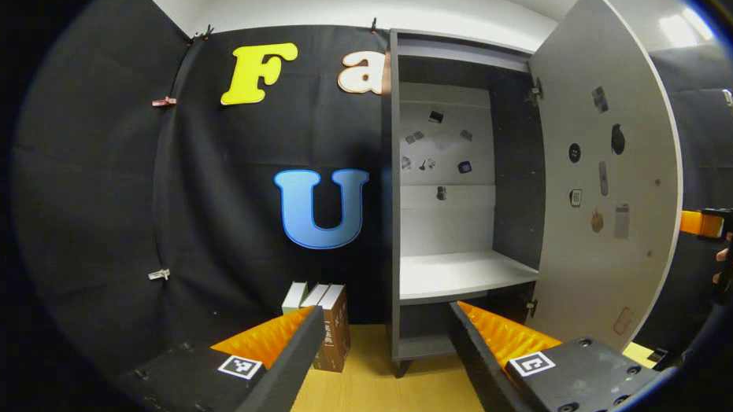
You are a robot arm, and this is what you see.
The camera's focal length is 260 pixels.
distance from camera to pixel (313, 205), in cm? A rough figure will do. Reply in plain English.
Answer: Pixel (313, 205) sits 82 centimetres from the camera.
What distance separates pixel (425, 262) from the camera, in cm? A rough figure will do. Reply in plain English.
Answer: Pixel (425, 262) lies at roughly 67 centimetres from the camera.
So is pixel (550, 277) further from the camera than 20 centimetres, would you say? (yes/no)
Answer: yes
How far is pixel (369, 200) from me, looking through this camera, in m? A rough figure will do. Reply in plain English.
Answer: The estimated depth of pixel (369, 200) from the camera is 0.85 metres.
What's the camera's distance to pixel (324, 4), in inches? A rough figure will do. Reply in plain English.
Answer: Pixel (324, 4) appears at a camera distance of 32 inches.
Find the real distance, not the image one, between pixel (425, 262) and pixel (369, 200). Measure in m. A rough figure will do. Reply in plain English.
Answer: Measured point to point, pixel (425, 262) and pixel (369, 200) are 0.31 metres apart.
